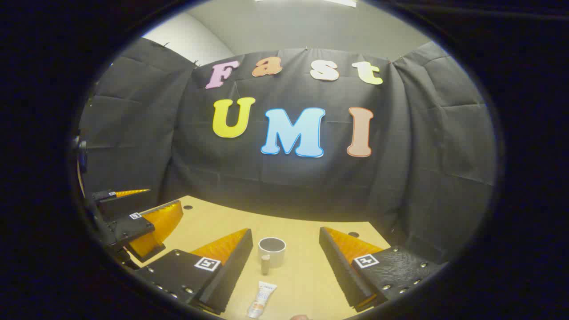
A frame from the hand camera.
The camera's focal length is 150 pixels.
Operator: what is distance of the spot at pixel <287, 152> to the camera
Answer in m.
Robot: 0.750 m, roughly.
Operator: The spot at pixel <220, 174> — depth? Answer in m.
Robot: It's roughly 0.816 m from the lens.
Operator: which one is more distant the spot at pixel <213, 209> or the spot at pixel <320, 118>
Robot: The spot at pixel <320, 118> is more distant.
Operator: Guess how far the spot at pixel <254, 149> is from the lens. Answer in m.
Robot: It's roughly 0.788 m from the lens.
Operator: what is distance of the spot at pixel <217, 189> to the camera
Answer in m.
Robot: Estimated at 0.815 m.
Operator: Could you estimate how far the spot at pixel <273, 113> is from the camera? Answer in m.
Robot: The spot at pixel <273, 113> sits about 0.781 m away.
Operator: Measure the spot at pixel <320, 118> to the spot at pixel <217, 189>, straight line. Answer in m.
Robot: Approximately 0.776 m.
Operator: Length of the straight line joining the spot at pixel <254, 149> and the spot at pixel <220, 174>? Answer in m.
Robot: Somewhere around 0.282 m.
